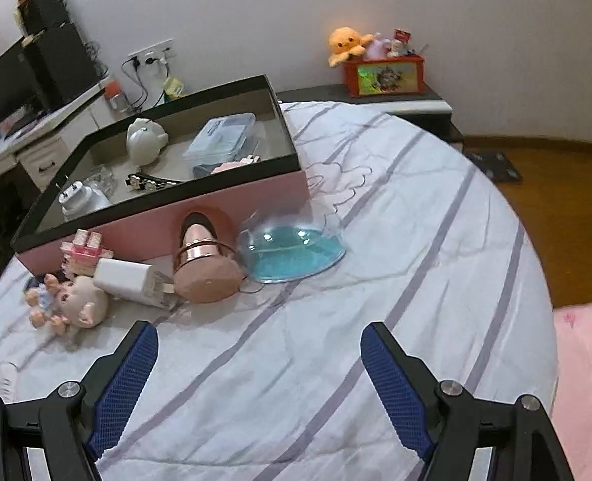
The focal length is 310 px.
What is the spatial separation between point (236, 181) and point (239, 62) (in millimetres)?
1303

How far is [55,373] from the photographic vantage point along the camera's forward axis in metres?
0.17

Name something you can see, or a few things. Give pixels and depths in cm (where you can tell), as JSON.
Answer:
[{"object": "white rectangular charger block", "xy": [127, 280], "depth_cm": 18.3}, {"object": "clear plastic lidded case", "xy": [221, 136]}, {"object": "white rounded figurine", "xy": [145, 140], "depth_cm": 33.3}]

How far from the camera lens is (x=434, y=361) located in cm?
14.8

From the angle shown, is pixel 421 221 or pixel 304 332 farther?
pixel 421 221

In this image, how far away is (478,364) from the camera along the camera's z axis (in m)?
0.14

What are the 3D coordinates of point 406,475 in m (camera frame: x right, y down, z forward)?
(0.056, 0.109, 0.110)

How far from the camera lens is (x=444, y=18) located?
41.16 inches

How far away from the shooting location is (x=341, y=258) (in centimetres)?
21.0

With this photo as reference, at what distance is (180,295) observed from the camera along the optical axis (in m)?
0.19

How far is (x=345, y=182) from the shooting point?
0.874 feet

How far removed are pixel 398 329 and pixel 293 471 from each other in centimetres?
9.5

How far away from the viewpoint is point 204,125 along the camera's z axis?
1.282 ft

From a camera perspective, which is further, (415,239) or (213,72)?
(213,72)

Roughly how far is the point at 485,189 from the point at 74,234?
352 millimetres

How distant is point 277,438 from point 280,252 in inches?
4.83

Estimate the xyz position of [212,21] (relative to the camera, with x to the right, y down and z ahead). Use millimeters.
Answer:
(-333, -965, 1088)

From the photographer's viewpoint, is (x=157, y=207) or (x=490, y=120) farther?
(x=490, y=120)
